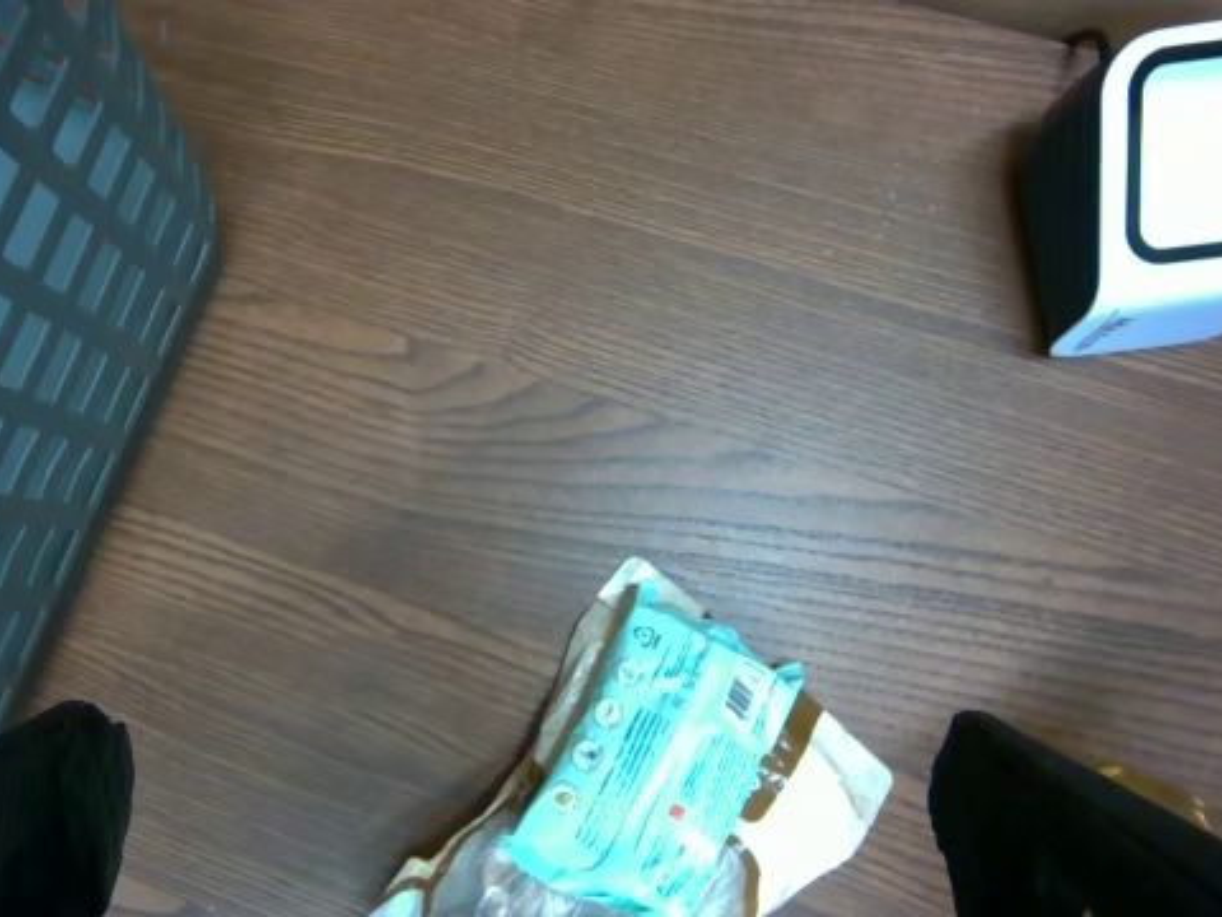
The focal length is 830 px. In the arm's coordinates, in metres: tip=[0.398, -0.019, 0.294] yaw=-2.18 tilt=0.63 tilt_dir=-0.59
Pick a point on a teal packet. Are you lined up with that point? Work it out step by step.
Teal packet: pixel (627, 824)
Where the gripper would land if lowered vertically: (521, 643)
Offset right in the picture ≈ 0.043 m
Offset up in the picture ≈ -0.069 m
Picture right, in the arm's axes = (cos(yaw), sin(yaw)) = (cos(-2.18), sin(-2.18)) = (-0.572, -0.820)
Picture up, in the arm's axes = (-sin(yaw), cos(yaw)) = (0.820, -0.572)
Move = offset right · picture right + offset up · picture up = 0.043 · (-0.572, -0.820) + (-0.069) · (0.820, -0.572) = (-0.081, 0.004) m
New position = tip + move = (0.398, -0.019) + (-0.081, 0.004) = (0.317, -0.015) m
Length of the move = √((-0.081)² + 0.004²) = 0.081 m
Lined up (within 0.02 m)? 0.081 ≥ 0.02, so no
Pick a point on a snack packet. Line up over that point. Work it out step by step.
Snack packet: pixel (696, 790)
Where the gripper would land if lowered vertically: (521, 643)
Offset right in the picture ≈ 0.071 m
Offset up in the picture ≈ -0.056 m
Picture right, in the arm's axes = (cos(yaw), sin(yaw)) = (cos(-2.18), sin(-2.18)) = (-0.572, -0.820)
Picture up, in the arm's axes = (-sin(yaw), cos(yaw)) = (0.820, -0.572)
Move = offset right · picture right + offset up · picture up = 0.071 · (-0.572, -0.820) + (-0.056) · (0.820, -0.572) = (-0.087, -0.026) m
New position = tip + move = (0.398, -0.019) + (-0.087, -0.026) = (0.311, -0.045) m
Length of the move = √((-0.087)² + (-0.026)²) = 0.091 m
Lined up before the move (within 0.02 m)? 0.091 ≥ 0.02, so no
